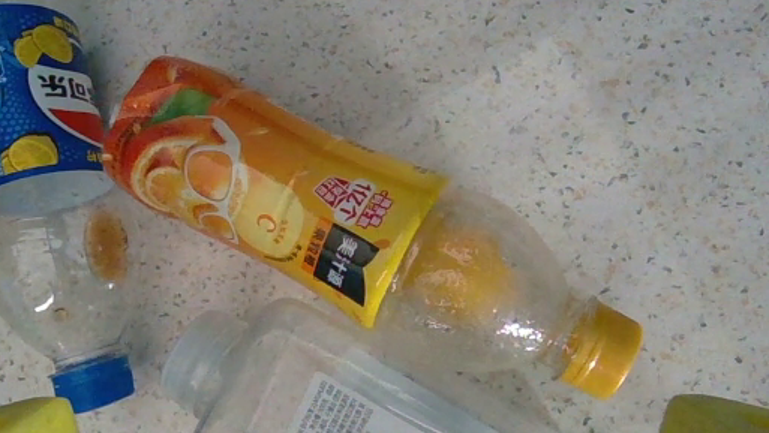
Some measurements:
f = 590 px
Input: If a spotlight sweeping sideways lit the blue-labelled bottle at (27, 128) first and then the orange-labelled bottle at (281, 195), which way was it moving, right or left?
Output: Right
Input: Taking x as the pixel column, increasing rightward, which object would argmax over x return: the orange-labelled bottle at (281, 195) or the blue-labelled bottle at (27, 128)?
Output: The orange-labelled bottle
